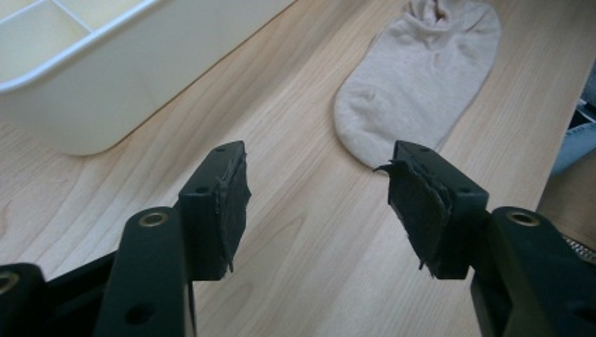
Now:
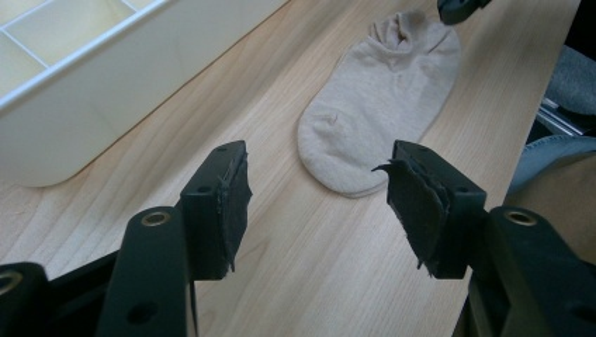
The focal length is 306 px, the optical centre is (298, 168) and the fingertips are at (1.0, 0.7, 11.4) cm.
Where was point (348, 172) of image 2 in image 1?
[385, 149]
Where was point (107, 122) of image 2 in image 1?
[147, 93]
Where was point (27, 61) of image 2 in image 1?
[72, 25]
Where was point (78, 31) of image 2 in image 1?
out of view
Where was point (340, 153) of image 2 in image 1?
[378, 130]
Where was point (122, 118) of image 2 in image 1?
[162, 89]
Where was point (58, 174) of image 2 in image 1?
[98, 144]
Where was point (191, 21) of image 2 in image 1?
out of view
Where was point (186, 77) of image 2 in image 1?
[222, 53]
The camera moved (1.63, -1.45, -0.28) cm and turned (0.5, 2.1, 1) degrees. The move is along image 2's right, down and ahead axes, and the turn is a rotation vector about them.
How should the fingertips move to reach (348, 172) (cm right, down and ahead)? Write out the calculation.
Match in image 1: (385, 149)
Lens distortion: small
Corrected for the turn = (385, 149) rotated by (-0.5, -2.1, -1) degrees = (373, 150)
Parallax in x = 373 - 348 = 25 px
Pixels from centre = 373 - 298 = 75 px
Depth = (focal length × move right - pixels from centre × move ahead) / parallax = (306 × 1.63 - 75 × (-0.28)) / 25 = (498.78 - (-21)) / 25 = 519.78 / 25 = 20.8 cm
Right of the camera = (x - centre x) × depth / focal length = (348 - 298) × 20.8 / 306 = 3.4 cm
Down from the camera = (y - centre y) × depth / focal length = (172 - 168) × 20.8 / 306 = 0.3 cm
From the fingertips = (right, down, depth) - fingertips = (3.4, 0.3, 20.8) - (1.0, 0.7, 11.4) = (2.4, -0.4, 9.4) cm
Would closing now pinch that exact spot? no
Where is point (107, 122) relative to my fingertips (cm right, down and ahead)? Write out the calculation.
Match in image 1: (147, 93)
Lens distortion: small
Corrected for the turn = (147, 93) rotated by (-0.5, -2.1, -1) degrees = (132, 97)
Parallax in x = 132 - 107 = 25 px
Pixels from centre = 132 - 298 = -166 px
Depth = (focal length × move right - pixels from centre × move ahead) / parallax = (306 × 1.63 - (-166) × (-0.28)) / 25 = (498.78 - 46.48) / 25 = 452.3 / 25 = 18.1 cm
Right of the camera = (x - centre x) × depth / focal length = (107 - 298) × 18.1 / 306 = -11.3 cm
Down from the camera = (y - centre y) × depth / focal length = (122 - 168) × 18.1 / 306 = -2.7 cm
From the fingertips = (right, down, depth) - fingertips = (-11.3, -2.7, 18.1) - (1.0, 0.7, 11.4) = (-12.3, -3.4, 6.7) cm
Would closing now pinch that exact spot? no
